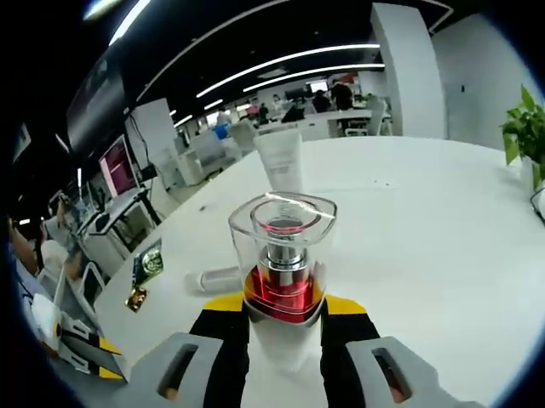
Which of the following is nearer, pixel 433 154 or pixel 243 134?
pixel 433 154

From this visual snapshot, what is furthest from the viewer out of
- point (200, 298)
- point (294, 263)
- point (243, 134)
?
point (243, 134)

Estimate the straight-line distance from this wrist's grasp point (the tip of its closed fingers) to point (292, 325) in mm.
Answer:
46

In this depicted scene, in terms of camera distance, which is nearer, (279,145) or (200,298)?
(279,145)

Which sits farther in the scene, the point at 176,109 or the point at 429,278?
the point at 176,109

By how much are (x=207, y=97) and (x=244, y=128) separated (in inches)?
159.74

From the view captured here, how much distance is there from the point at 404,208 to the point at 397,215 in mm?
33

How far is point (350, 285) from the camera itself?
0.709 ft

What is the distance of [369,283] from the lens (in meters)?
0.209

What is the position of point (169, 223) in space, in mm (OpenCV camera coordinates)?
(-381, 36, 517)

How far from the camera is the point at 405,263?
0.211 metres

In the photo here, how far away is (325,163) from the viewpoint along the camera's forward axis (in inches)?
23.59

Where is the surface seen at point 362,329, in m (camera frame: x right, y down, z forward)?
(0.037, 0.054, 0.066)

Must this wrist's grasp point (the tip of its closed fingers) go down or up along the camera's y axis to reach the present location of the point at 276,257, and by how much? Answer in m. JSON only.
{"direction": "up", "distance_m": 0.037}

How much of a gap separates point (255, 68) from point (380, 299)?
533.7 centimetres

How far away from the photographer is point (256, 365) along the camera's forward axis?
14.9 centimetres

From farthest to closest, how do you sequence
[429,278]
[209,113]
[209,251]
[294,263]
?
[209,113]
[209,251]
[429,278]
[294,263]

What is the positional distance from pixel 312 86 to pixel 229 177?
186.26 inches

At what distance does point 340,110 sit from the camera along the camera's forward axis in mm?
2520

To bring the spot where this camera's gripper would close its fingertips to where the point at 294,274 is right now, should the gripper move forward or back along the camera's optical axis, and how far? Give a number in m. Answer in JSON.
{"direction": "back", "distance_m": 0.052}

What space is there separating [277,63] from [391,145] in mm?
4841

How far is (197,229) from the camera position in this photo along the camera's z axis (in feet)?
1.439

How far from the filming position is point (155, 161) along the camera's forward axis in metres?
3.344

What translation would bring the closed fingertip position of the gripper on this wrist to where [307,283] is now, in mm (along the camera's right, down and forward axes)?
(0, -22, -48)

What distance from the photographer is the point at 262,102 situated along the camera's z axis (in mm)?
4513

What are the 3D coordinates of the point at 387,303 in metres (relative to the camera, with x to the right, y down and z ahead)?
(0.127, 0.112, 0.175)

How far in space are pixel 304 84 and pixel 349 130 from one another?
3243 millimetres
